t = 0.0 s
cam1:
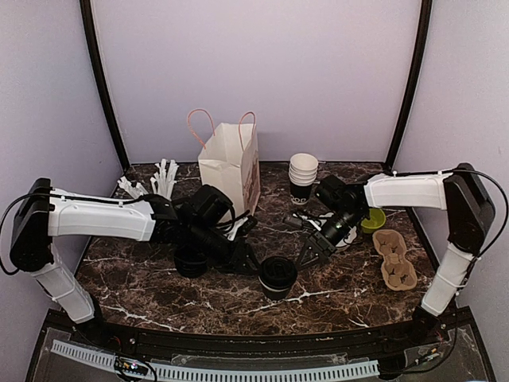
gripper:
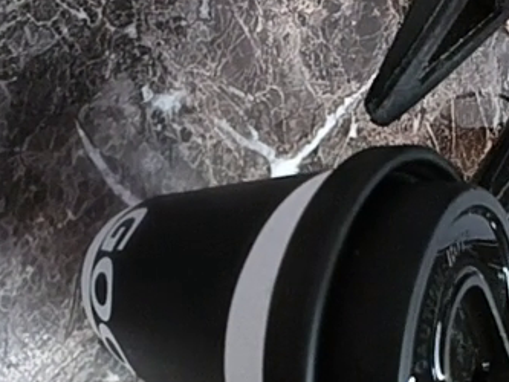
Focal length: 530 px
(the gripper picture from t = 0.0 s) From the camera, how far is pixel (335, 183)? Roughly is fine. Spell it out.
Ten centimetres

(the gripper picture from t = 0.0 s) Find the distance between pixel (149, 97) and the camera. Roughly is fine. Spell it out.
Nineteen centimetres

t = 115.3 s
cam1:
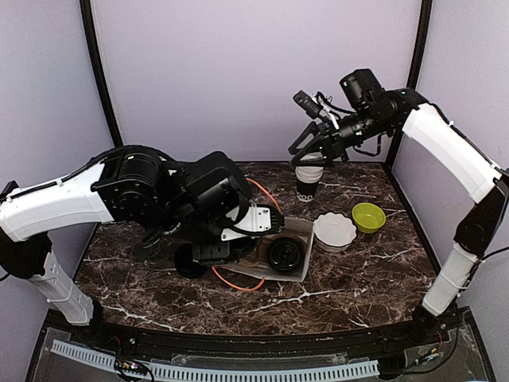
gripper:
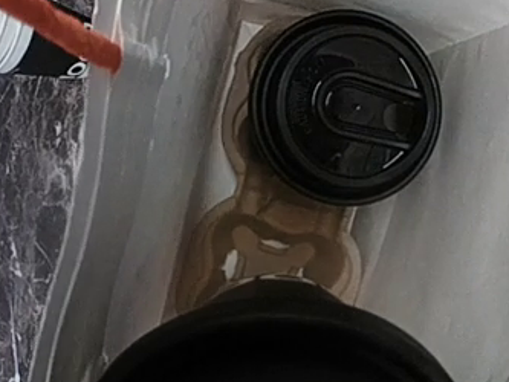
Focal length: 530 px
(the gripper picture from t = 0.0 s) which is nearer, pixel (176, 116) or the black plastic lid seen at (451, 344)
The black plastic lid seen at (451, 344)

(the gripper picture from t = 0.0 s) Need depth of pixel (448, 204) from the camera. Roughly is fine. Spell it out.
Nine centimetres

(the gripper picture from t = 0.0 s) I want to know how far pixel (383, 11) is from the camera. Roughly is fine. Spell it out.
Thirty centimetres

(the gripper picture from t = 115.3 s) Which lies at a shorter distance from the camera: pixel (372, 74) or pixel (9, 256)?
Pixel (372, 74)

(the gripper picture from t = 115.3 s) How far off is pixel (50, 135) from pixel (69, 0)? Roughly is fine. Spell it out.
Fifteen centimetres

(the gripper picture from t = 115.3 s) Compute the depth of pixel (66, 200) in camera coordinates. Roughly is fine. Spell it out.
Fifty-two centimetres

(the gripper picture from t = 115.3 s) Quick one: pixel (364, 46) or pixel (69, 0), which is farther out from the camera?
Pixel (69, 0)

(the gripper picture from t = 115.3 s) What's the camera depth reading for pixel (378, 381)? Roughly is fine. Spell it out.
Eight centimetres

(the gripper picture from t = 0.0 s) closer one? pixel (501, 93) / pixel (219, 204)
Pixel (219, 204)

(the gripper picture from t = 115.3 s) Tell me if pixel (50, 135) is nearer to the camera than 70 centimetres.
Yes

